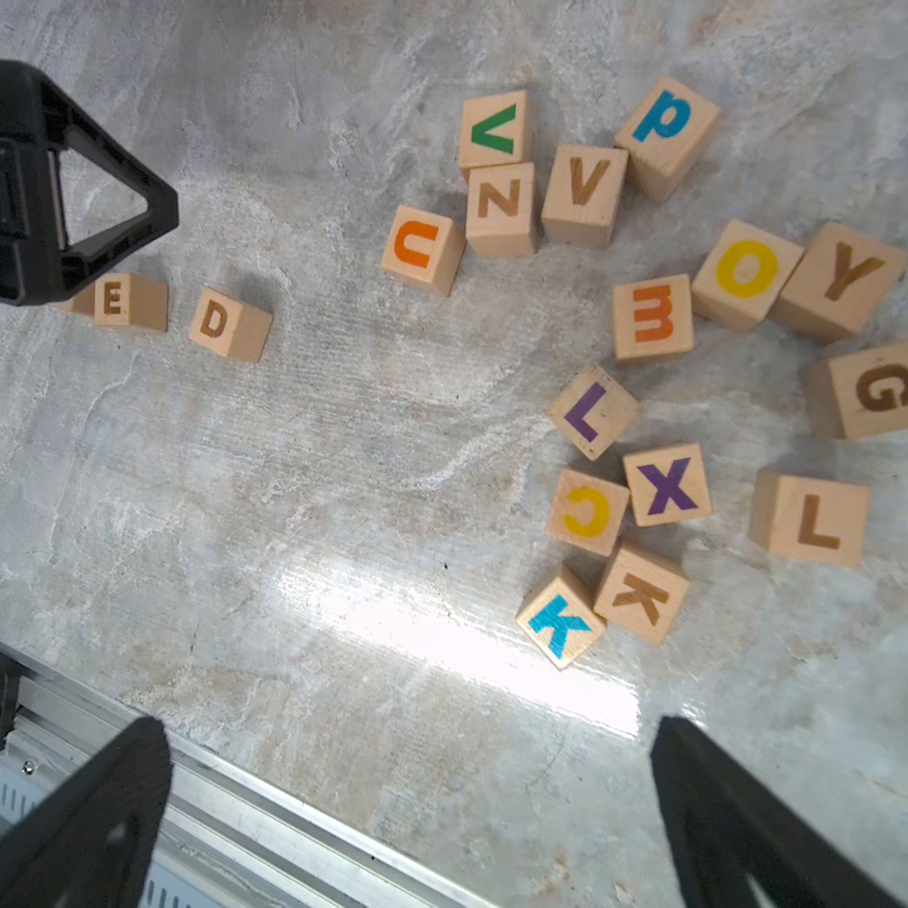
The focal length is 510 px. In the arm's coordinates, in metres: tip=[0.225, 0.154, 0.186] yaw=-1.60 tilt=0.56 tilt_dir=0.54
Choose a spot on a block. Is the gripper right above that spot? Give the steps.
Block: at (847, 272)
Spot straight below the gripper: (533, 561)
Error right in the picture: about 0.120 m
Error up in the picture: about 0.117 m
Picture right, in the arm's axes = (cos(yaw), sin(yaw)) = (cos(-1.60), sin(-1.60)) = (-0.029, -1.000)
Picture up, in the arm's axes = (-sin(yaw), cos(yaw)) = (1.000, -0.029)
Move = error right * picture right + error up * picture up = 0.120 * (-0.029, -1.000) + 0.117 * (1.000, -0.029) = (0.114, -0.123) m
Target = tip + move = (0.225, 0.154) + (0.114, -0.123) = (0.339, 0.031) m
Distance to move = sqrt(0.114^2 + (-0.123)^2) = 0.168 m
Lined up (within 0.02 m)? 0.168 >= 0.02, so no
